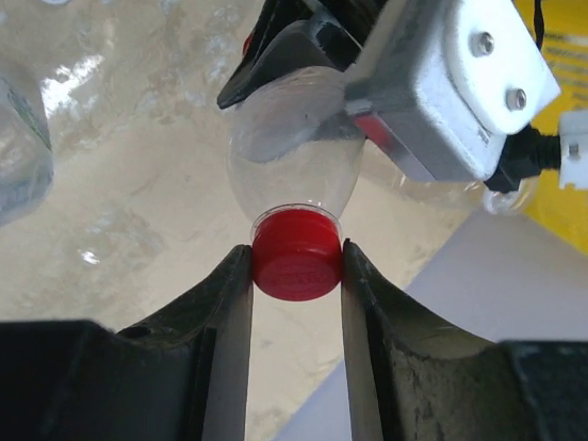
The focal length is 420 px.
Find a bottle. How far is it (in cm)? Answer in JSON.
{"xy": [2, 168], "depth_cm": 18.6}
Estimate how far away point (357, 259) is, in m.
0.13
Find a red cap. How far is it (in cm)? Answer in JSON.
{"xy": [296, 241], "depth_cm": 13.8}
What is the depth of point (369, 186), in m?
0.55
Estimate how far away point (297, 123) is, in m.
0.16
